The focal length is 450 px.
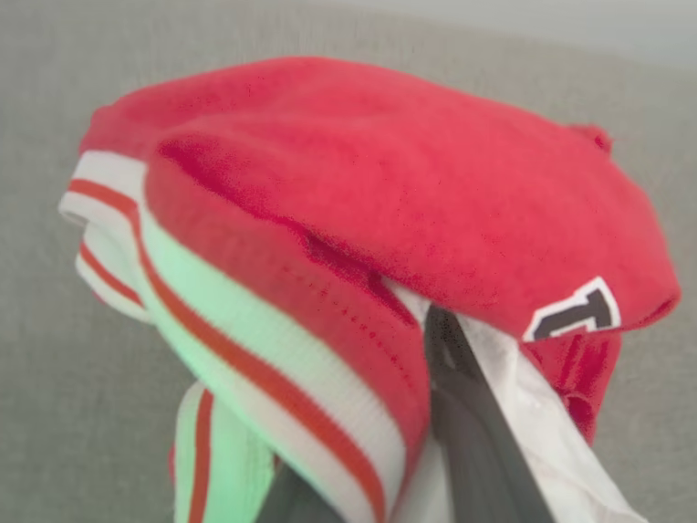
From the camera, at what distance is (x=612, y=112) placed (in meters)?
0.240

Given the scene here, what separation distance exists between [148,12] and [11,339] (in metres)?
0.183

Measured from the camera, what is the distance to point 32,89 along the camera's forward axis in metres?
0.230

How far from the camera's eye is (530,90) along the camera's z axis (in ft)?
0.797

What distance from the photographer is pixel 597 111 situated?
0.240 m

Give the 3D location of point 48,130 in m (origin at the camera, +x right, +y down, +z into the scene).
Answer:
(-0.139, -0.061, 0.220)

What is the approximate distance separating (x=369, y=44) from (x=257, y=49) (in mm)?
62

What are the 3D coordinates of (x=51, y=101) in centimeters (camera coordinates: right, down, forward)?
(-14.2, -7.7, 22.7)

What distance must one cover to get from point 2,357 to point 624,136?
309 millimetres

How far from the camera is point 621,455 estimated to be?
0.172m

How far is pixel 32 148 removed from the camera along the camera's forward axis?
0.216m

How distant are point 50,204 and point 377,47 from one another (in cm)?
17.9

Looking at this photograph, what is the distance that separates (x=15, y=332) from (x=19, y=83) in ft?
0.427

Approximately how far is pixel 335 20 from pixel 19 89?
165mm

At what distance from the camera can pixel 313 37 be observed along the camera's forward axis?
0.820ft

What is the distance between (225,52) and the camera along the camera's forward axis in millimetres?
243

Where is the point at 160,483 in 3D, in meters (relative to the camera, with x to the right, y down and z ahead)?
(-0.065, 0.077, 0.167)

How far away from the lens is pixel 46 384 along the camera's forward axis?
0.177 metres
